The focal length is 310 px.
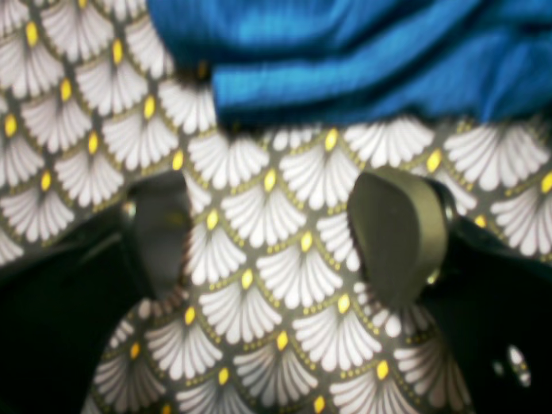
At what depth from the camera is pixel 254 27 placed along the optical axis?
109mm

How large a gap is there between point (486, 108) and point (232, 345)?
0.127 meters

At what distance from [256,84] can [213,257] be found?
6.8 centimetres

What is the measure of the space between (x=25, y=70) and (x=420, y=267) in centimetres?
17.5

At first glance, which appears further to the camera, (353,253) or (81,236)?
(353,253)

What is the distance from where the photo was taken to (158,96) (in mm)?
129

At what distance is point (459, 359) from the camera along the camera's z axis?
74 millimetres

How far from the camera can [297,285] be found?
11.8 centimetres

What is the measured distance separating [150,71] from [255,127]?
51mm

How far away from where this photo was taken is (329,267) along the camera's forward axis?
0.383 ft

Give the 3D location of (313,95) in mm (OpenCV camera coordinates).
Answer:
(13, -40, 111)

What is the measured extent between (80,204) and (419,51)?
0.473 feet

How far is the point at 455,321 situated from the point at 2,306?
0.092 m

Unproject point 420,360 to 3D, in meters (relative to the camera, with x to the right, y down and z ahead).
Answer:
(0.052, 0.055, 0.111)

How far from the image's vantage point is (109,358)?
0.426 feet

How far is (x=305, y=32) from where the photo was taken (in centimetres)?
10.8

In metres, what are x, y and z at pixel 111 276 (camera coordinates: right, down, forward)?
(-0.040, 0.017, 0.075)

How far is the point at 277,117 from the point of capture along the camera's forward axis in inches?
4.69

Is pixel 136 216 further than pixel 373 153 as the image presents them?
No

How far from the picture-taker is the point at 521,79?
0.104 metres

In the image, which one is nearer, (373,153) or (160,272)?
(160,272)
